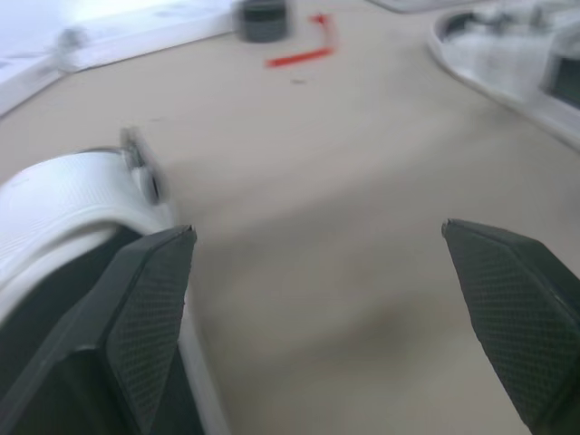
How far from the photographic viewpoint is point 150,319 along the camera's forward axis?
7.0cm

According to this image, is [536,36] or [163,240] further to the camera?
[536,36]

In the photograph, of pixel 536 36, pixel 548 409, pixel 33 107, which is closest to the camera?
pixel 548 409

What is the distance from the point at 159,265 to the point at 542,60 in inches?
11.54

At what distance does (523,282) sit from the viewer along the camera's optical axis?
68mm

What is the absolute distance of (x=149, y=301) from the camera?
70 millimetres

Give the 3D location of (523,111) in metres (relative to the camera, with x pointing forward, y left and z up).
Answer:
(0.275, -0.180, 0.078)

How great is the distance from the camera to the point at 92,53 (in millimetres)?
400

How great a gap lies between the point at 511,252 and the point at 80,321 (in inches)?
3.23

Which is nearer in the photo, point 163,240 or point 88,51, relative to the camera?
point 163,240

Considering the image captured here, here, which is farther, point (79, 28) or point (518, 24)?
point (79, 28)

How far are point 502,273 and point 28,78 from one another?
1.506 ft

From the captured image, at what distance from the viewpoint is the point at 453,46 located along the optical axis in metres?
0.305

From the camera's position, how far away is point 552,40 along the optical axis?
0.248 metres

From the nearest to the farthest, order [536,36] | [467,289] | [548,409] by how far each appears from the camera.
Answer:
[548,409], [467,289], [536,36]

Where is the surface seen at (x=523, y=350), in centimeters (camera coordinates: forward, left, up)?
(6.9, -4.5, -2.7)

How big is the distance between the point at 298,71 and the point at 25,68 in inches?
11.13

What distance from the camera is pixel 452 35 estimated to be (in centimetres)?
31.4

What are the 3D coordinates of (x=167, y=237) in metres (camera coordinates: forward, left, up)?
(0.085, 0.030, -0.006)

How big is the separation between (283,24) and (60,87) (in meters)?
0.260

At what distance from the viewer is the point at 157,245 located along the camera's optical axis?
0.257 feet

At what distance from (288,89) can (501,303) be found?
302 mm

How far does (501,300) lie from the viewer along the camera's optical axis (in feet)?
0.248
